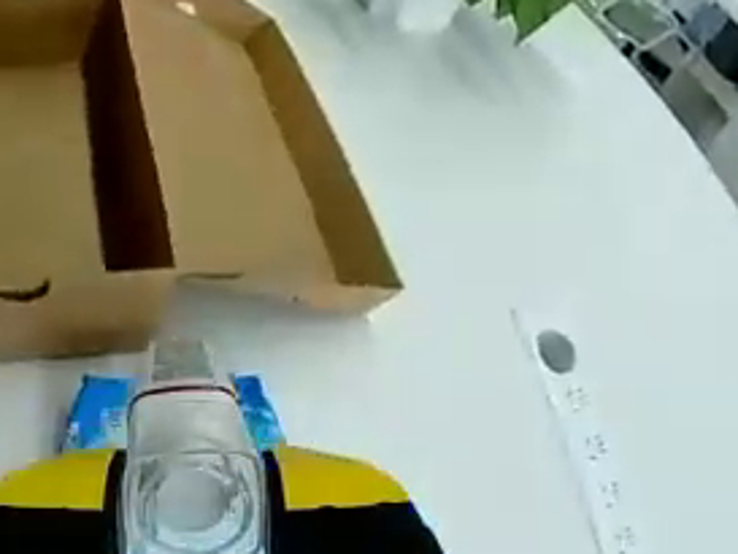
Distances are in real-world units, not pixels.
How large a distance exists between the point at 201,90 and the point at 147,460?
33.8 centimetres

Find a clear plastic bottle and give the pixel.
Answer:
(193,509)

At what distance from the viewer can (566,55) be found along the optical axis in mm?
824

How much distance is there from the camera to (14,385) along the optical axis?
0.904 feet

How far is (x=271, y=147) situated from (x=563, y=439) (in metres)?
0.32

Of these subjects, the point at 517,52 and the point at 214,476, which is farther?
the point at 517,52

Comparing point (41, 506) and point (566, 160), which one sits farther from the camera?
point (566, 160)

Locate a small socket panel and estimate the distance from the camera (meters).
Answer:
[587, 482], 0.400 meters

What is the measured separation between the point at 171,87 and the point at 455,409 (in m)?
0.29

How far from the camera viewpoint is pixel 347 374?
37.2 cm

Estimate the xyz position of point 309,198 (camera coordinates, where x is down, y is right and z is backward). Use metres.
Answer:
(-0.059, -0.044, -0.423)

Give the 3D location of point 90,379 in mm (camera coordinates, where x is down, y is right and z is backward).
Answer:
(54, -133, -253)

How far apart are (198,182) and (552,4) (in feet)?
1.53

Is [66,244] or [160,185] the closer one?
[160,185]

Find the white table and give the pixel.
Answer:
(463, 241)

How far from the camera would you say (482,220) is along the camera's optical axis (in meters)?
0.51

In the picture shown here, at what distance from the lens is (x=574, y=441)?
1.364 ft

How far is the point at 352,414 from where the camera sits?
0.36 metres

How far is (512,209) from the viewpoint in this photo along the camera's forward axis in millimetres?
538

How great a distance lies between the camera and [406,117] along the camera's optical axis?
0.56 meters
